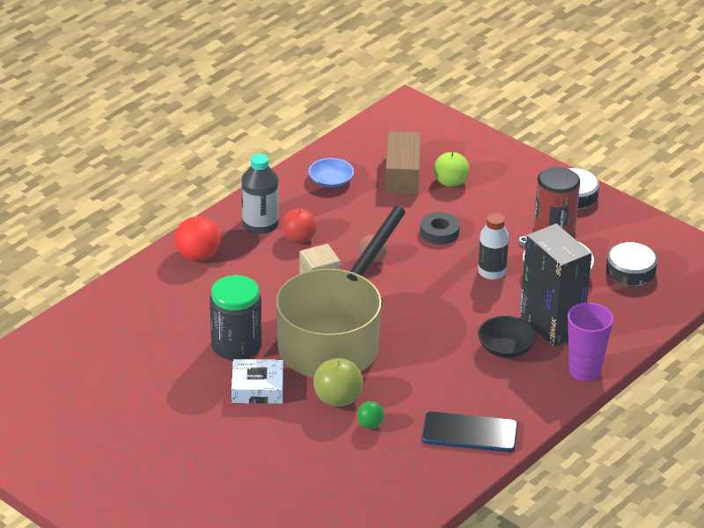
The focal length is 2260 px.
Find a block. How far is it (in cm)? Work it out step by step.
Location: (402, 163)
Opposite edges: (387, 162), (419, 163)
Apparent span = √((419 - 387)² + (163 - 162)²) = 32 px
Real span ≈ 5.8 cm
Depth = focal length · real span / apparent span = 2260 · 5.8 / 32 = 409.6 cm
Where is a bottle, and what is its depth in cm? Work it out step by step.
Location: (494, 247)
Opposite edges: (479, 245), (507, 246)
Apparent span = √((507 - 479)² + (246 - 245)²) = 28 px
Real span ≈ 4.7 cm
Depth = focal length · real span / apparent span = 2260 · 4.7 / 28 = 379.4 cm
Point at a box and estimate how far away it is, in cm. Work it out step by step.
Location: (553, 281)
Opposite edges: (550, 343), (560, 226)
Apparent span = √((560 - 550)² + (343 - 226)²) = 117 px
Real span ≈ 19.4 cm
Depth = focal length · real span / apparent span = 2260 · 19.4 / 117 = 374.7 cm
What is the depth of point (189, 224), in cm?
384.5
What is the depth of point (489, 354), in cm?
369.8
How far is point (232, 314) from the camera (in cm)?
361.0
